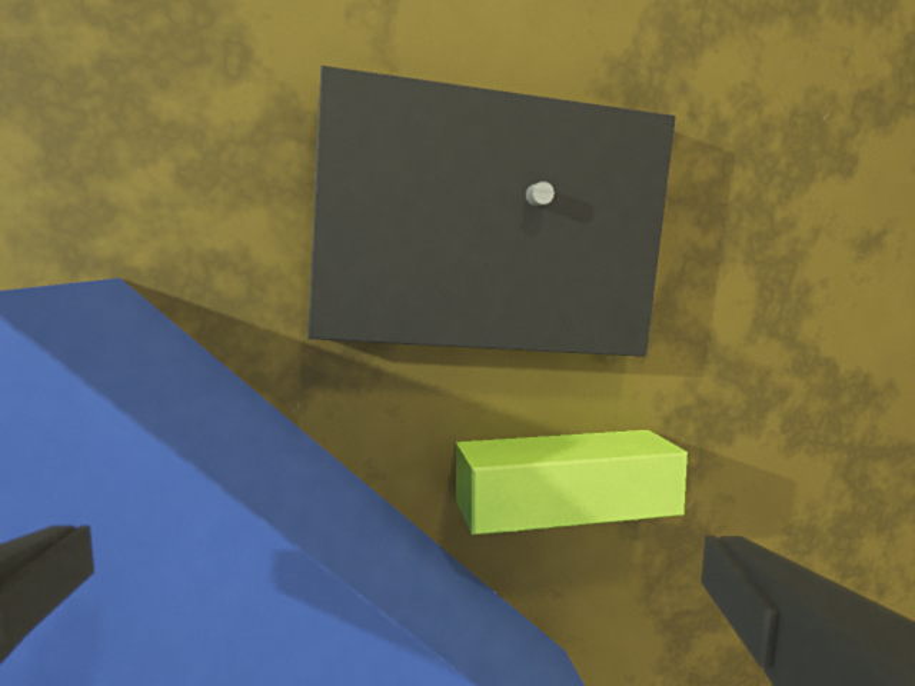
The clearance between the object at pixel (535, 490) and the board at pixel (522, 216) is 30mm.
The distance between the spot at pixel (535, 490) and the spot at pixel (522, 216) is 87mm.
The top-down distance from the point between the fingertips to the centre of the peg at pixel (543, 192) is 88mm.
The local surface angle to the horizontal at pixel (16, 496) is 0 degrees.
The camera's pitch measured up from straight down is 14 degrees.
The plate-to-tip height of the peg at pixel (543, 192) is 7mm.
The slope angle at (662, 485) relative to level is 0 degrees.
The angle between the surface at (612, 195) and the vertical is 90 degrees.
